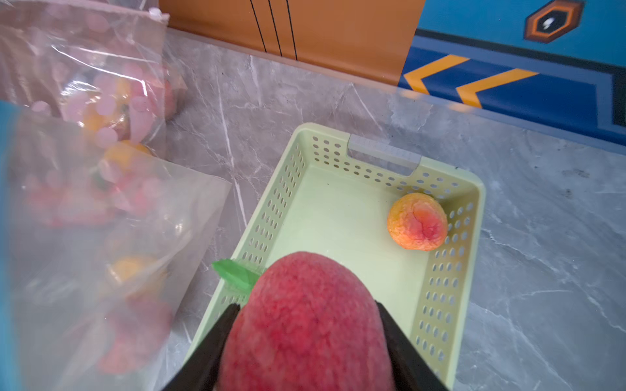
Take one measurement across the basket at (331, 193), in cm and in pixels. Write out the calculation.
Real size ~ 21.2 cm
Edge pixels: (268, 184), (470, 286)
Size in the image = sqrt((470 - 268)**2 + (286 - 184)**2) = 226 px
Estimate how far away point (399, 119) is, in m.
0.349
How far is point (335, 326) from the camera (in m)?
0.063
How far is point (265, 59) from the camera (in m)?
0.425
